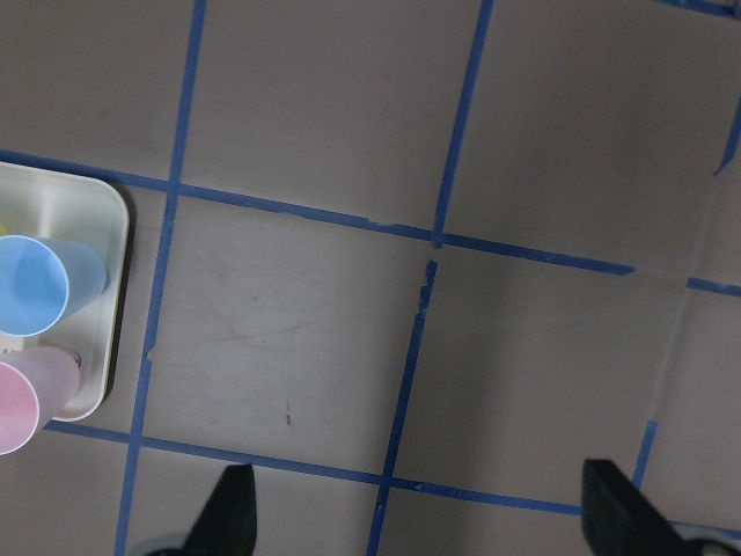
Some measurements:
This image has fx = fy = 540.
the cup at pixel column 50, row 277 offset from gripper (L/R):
11.8 inches to the left
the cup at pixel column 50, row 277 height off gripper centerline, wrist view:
1.0 inches up
